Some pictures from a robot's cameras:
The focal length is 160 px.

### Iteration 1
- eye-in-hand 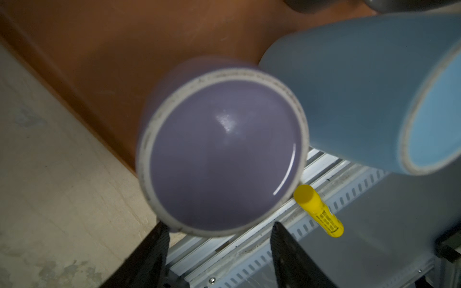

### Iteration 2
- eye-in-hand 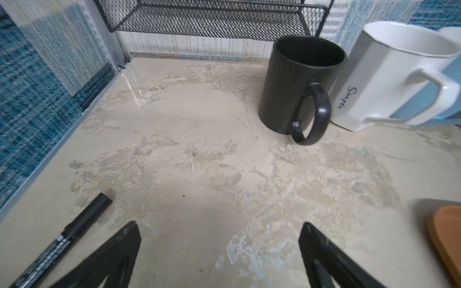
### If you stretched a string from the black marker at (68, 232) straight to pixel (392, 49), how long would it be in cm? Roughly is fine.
34 cm

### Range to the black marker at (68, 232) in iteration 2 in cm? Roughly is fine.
15 cm

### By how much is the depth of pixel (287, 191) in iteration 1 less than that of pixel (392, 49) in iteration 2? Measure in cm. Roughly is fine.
7 cm

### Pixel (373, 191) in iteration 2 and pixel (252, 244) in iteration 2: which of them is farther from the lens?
Pixel (373, 191) in iteration 2

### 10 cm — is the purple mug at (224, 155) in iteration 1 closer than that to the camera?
Yes

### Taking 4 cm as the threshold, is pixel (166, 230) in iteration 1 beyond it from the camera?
Yes

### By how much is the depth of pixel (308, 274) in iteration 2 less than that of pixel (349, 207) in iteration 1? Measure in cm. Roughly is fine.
17 cm

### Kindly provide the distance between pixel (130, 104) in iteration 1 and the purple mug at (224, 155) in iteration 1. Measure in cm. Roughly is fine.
10 cm

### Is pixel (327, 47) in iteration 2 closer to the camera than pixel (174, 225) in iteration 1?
No

